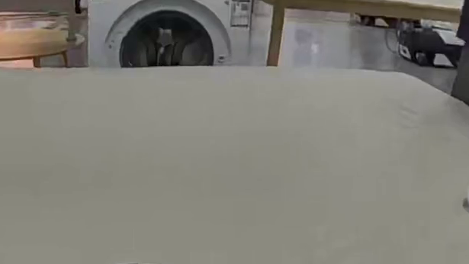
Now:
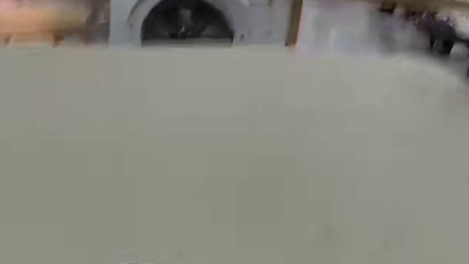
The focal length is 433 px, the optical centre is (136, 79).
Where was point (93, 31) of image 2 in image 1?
[71, 51]
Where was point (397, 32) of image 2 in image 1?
[379, 45]
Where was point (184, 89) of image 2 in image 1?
[164, 115]
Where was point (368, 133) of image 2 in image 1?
[355, 157]
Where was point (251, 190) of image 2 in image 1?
[233, 227]
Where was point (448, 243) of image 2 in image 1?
out of view
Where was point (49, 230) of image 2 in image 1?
out of view
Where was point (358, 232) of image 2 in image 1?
out of view
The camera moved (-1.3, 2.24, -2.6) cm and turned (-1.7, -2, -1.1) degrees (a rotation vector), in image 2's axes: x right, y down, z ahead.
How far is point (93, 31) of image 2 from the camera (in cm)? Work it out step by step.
Match in image 1: (71, 51)
Lens distortion: small
Without the rotation = (71, 51) rotated by (1.7, 2, 1.1) degrees = (87, 37)
Disparity in x = 87 − 93 = -6 px, too small to triangulate
Depth by eye ≈ 188.8 cm
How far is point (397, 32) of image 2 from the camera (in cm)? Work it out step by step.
Match in image 1: (379, 45)
Lens distortion: too large to triangulate
Depth by eye ≈ 501.6 cm
